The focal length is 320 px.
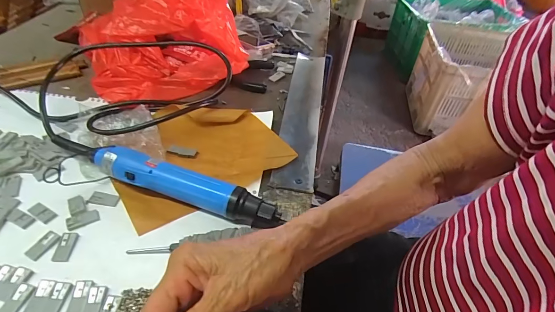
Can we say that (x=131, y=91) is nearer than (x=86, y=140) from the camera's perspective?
No

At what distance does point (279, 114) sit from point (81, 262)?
0.307 metres

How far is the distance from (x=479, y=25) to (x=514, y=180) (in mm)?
1846

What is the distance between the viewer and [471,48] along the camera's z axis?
1706mm

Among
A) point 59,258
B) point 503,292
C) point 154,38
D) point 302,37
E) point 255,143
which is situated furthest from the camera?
point 302,37

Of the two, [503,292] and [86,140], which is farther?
[86,140]

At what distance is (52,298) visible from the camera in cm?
26.8

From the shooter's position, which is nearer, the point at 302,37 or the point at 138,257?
the point at 138,257

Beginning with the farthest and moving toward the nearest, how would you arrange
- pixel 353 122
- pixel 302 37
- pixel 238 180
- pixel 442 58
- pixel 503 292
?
pixel 353 122 → pixel 442 58 → pixel 302 37 → pixel 238 180 → pixel 503 292

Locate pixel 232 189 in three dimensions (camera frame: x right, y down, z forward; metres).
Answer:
(-0.045, 0.034, 0.328)

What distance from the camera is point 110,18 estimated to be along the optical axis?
0.567m

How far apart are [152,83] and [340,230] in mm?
377

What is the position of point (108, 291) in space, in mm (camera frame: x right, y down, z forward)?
(-143, 114, 274)

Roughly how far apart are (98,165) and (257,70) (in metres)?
0.310

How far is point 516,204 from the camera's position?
0.203 metres

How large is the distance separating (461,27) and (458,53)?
137mm

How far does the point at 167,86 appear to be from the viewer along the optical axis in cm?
50.6

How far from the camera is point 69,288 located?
274 millimetres

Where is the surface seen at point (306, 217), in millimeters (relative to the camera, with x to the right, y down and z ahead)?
(21, 46, 243)

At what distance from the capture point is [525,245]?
0.194m

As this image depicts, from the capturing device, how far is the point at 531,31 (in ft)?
0.790

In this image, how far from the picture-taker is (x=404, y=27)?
6.266 ft

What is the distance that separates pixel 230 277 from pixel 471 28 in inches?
75.27
